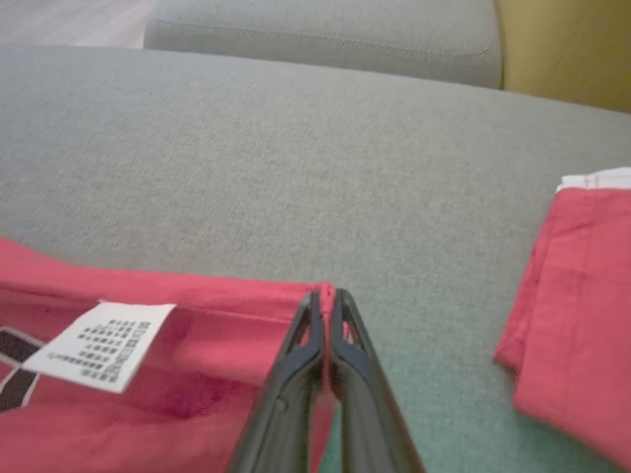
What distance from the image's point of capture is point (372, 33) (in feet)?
1.594

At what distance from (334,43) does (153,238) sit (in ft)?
1.340

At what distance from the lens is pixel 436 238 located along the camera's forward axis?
0.680 feet

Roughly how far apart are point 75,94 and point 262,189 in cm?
23.1

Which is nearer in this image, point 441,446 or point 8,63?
point 441,446

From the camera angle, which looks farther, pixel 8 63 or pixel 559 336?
pixel 8 63

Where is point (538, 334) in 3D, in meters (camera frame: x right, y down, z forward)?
(0.094, 0.041, 0.142)

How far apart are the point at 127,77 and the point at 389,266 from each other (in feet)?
1.044

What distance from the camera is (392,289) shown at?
7.39 inches

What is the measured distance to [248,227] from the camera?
215 millimetres

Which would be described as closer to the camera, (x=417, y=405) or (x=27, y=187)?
(x=417, y=405)

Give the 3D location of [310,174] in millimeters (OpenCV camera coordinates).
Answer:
(-3, -43, 242)

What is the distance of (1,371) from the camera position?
157 millimetres

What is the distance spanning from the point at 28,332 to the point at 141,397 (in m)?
0.069

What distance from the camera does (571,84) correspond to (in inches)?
16.14

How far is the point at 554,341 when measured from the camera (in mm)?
139

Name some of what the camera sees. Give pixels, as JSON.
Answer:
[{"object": "garment", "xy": [104, 343]}, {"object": "red hem", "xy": [326, 296]}]

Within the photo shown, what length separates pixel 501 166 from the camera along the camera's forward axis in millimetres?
248
